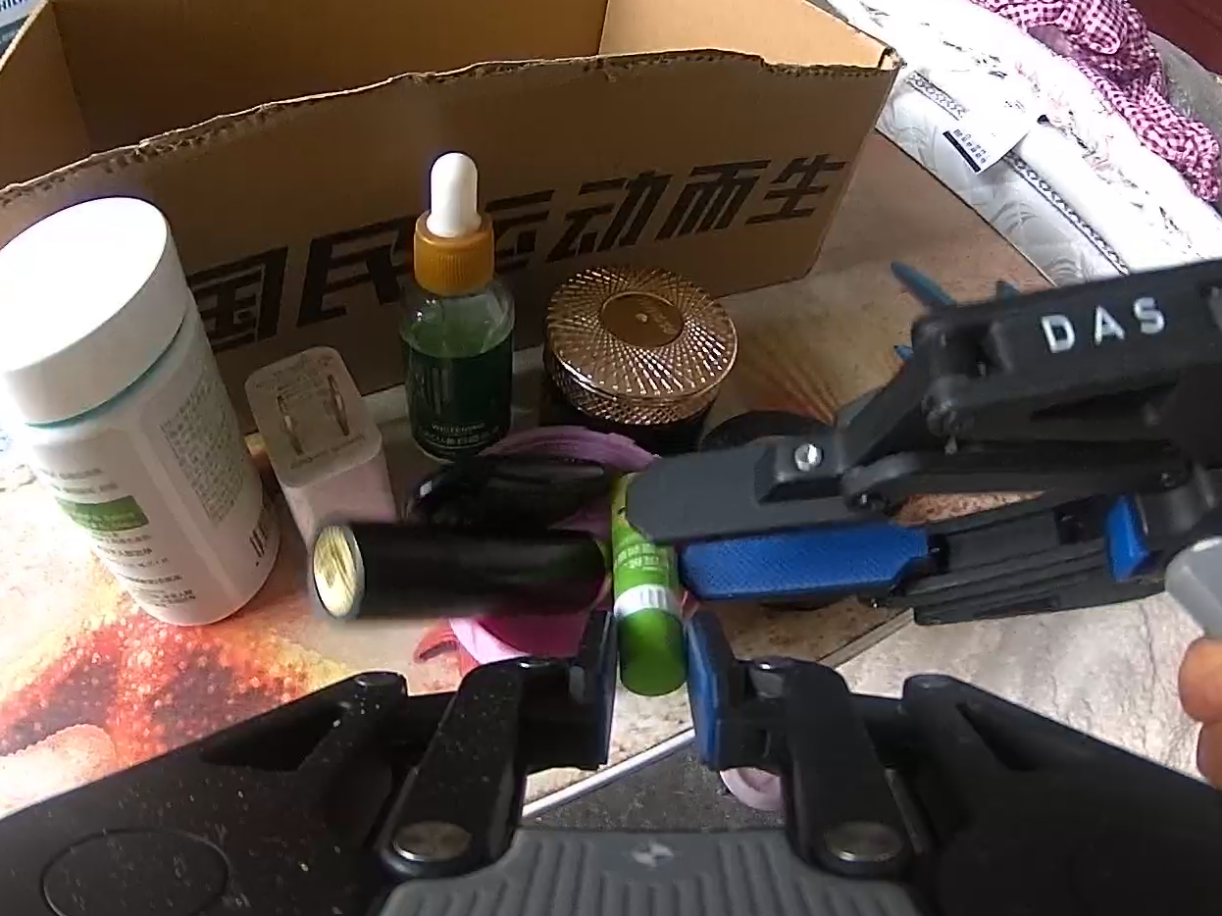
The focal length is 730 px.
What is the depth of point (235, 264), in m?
0.167
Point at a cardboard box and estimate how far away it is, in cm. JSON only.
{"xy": [651, 104], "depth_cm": 19.8}
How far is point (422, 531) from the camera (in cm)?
16.3
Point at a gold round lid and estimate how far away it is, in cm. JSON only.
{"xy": [640, 348], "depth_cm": 21.0}
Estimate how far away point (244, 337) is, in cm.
18.8
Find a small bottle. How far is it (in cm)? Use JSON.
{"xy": [455, 326], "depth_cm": 18.5}
